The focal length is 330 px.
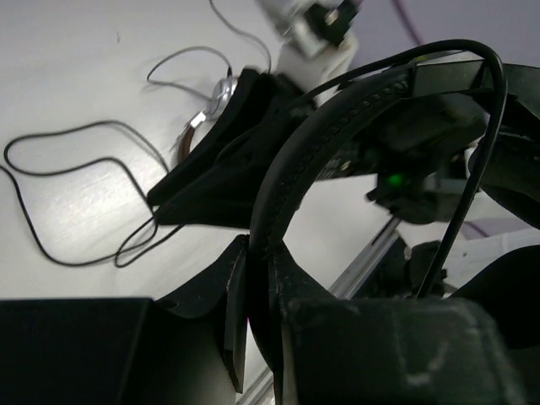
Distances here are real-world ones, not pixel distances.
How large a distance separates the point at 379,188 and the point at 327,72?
0.124 m

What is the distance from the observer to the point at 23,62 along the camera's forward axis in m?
0.411

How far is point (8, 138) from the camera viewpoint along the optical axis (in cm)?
37.9

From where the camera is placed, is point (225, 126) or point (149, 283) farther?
point (149, 283)

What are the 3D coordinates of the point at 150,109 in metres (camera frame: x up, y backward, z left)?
(0.144, -0.483, 0.179)

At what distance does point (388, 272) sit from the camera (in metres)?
0.597

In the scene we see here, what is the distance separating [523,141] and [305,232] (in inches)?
17.69

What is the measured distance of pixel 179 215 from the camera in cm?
22.8

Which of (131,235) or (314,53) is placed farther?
(131,235)

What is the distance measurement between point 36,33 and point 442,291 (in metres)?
0.668

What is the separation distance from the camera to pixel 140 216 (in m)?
0.431

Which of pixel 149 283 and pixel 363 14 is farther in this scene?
pixel 363 14

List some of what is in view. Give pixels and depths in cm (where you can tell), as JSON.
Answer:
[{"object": "thin black cable", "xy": [477, 170]}, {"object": "silver earcup", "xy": [221, 91], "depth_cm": 48.7}]

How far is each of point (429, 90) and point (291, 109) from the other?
0.341 ft

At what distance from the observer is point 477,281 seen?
0.164 metres

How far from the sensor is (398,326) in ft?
0.105

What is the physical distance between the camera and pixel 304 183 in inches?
4.29

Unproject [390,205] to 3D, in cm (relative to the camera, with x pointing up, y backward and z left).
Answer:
(0.2, -29.6, -10.6)
